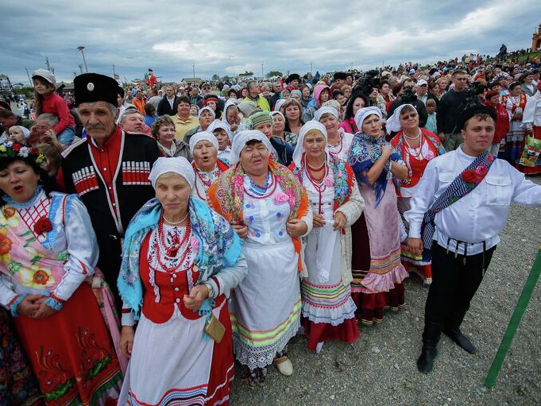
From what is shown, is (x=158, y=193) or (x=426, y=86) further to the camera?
(x=426, y=86)

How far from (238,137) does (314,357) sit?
7.76ft

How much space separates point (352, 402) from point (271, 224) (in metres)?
1.75

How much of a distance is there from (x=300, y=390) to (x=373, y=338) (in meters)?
1.03

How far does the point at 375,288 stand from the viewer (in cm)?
340

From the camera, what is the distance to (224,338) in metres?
2.41

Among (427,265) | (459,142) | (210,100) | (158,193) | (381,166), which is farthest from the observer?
(210,100)

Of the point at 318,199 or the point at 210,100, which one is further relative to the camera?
the point at 210,100

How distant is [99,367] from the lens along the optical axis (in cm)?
253

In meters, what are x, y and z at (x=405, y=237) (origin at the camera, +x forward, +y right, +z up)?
(4.07, 1.84, -0.47)

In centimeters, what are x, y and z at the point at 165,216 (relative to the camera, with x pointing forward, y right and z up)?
(222, -75, -10)

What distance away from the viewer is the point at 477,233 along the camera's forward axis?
8.45 feet

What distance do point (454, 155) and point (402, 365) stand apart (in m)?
2.10

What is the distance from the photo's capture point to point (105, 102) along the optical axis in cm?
250

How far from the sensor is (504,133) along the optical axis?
7.21 m

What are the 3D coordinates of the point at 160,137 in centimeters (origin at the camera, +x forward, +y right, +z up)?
(459, -164, 97)

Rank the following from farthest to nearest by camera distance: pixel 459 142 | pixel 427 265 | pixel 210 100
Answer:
pixel 210 100, pixel 459 142, pixel 427 265

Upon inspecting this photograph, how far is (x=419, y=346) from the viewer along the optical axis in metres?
3.19

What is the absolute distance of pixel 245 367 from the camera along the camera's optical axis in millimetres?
3032

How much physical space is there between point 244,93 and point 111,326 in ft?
28.1

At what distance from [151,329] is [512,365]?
3.31 meters

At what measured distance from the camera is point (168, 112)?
324 inches

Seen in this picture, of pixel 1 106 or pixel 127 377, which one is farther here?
pixel 1 106
